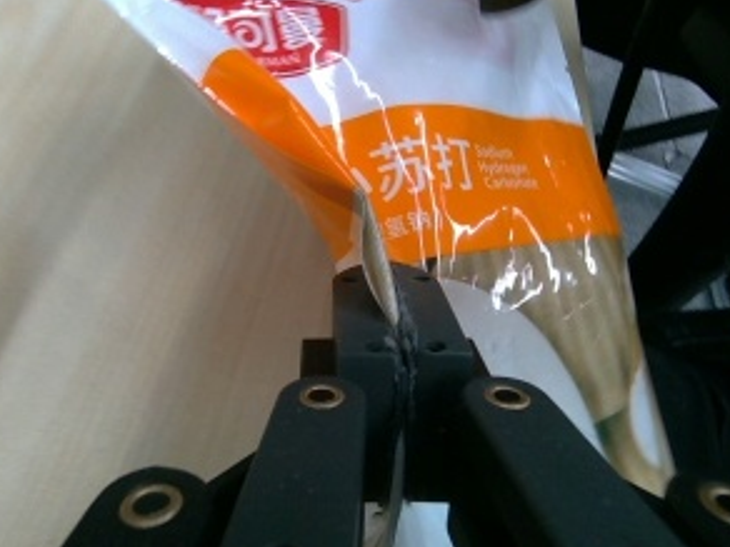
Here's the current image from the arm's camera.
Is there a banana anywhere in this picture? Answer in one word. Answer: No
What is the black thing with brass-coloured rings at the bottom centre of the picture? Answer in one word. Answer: Gripper
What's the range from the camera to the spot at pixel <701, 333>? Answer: About 0.325 meters
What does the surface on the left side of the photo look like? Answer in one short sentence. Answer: It is a smooth, pale beige surface that looks like light wood.
